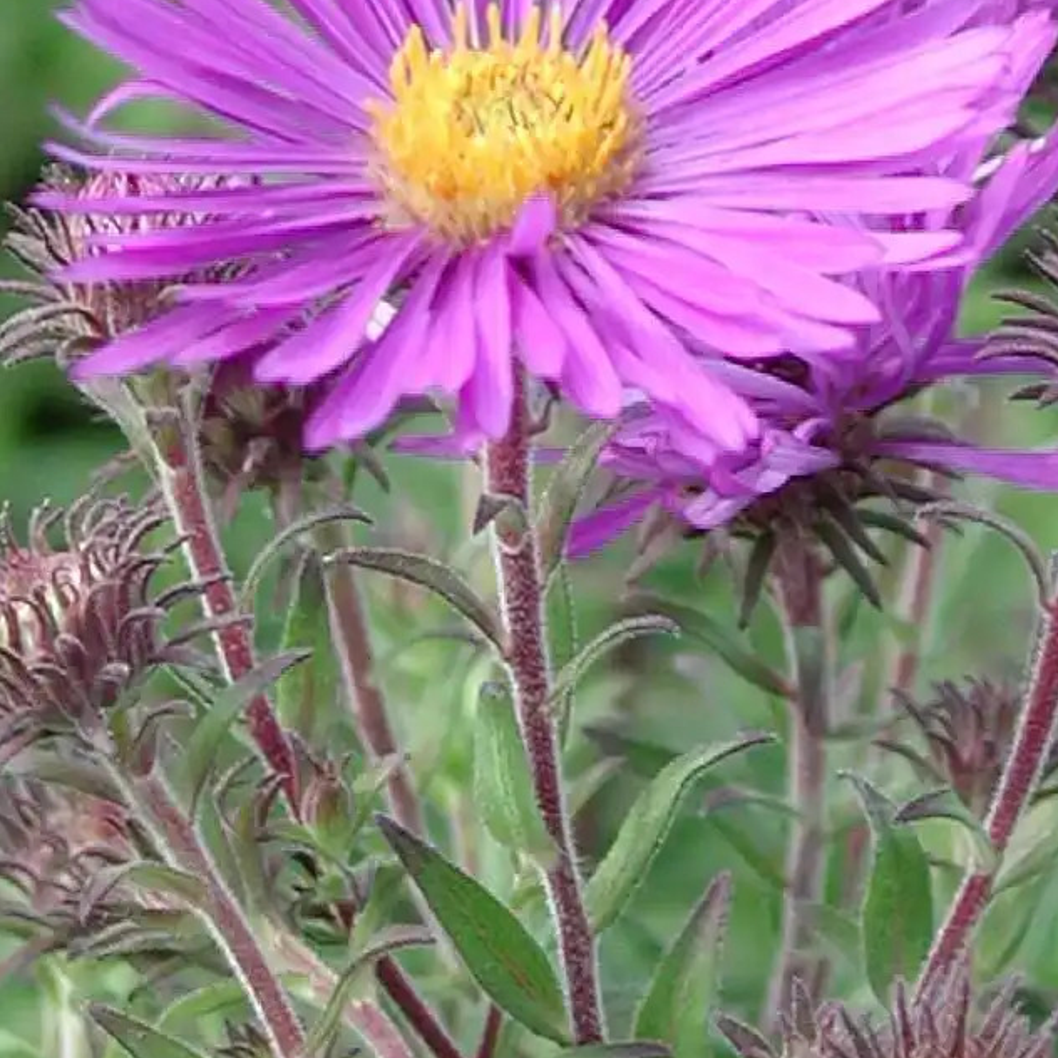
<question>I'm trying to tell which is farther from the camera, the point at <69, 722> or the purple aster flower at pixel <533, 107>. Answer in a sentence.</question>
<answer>That would be the purple aster flower at pixel <533, 107>.</answer>
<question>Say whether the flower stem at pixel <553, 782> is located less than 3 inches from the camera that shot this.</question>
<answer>No.</answer>
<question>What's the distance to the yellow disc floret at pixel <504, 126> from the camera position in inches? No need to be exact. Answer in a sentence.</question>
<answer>Its depth is about 7 inches.</answer>
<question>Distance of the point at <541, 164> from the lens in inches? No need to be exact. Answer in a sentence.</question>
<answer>It's roughly 7 inches from the lens.</answer>
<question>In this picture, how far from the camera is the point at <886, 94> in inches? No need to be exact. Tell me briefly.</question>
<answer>Around 6 inches.</answer>
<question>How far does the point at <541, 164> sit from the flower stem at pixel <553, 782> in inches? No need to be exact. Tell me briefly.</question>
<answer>Roughly 1 inch.</answer>
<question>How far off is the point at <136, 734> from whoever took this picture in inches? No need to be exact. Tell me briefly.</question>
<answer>Roughly 6 inches from the viewpoint.</answer>
